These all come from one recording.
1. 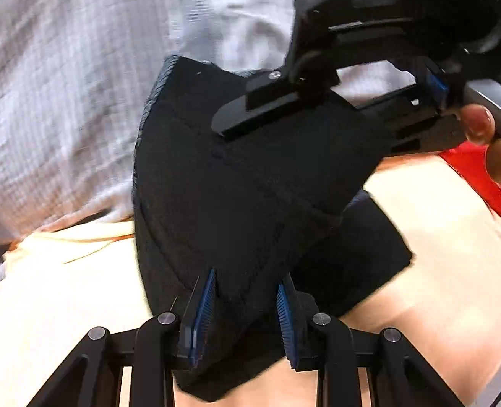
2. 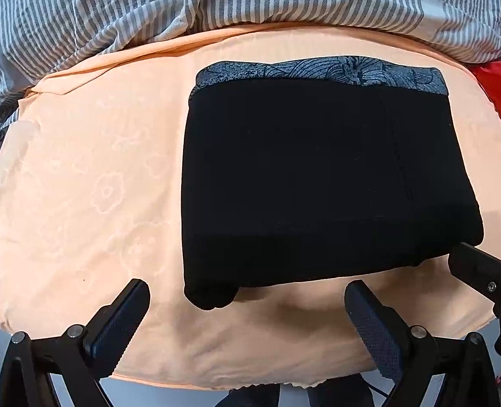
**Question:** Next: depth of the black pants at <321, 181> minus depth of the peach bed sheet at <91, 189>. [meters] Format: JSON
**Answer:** {"result_m": -0.13}

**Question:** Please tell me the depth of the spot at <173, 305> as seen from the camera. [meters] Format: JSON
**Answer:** {"result_m": 0.20}

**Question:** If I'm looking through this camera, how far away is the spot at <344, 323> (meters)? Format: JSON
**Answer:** {"result_m": 0.17}

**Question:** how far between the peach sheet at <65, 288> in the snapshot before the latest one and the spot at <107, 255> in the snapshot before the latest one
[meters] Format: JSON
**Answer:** {"result_m": 0.09}

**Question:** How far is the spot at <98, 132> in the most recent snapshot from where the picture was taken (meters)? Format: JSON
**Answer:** {"result_m": 0.25}

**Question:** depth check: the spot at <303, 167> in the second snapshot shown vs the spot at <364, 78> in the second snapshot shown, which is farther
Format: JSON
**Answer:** {"result": "spot at <364, 78> in the second snapshot shown"}

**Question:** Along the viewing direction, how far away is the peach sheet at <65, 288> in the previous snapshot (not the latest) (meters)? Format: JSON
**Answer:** {"result_m": 0.25}

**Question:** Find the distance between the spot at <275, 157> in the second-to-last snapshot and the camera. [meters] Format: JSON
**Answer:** {"result_m": 0.09}

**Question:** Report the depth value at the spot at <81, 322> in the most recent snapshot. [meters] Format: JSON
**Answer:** {"result_m": 0.18}

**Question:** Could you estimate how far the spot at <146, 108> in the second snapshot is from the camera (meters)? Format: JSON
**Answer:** {"result_m": 0.27}

